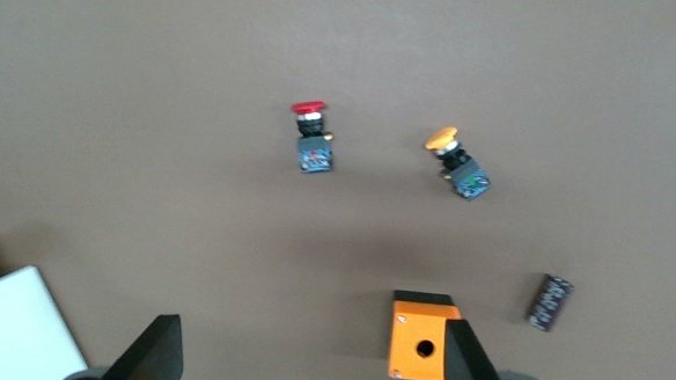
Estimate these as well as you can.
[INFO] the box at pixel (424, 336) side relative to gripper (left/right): right
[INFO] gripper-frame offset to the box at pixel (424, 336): right 9.9 cm / down 16.5 cm / forward 31.0 cm
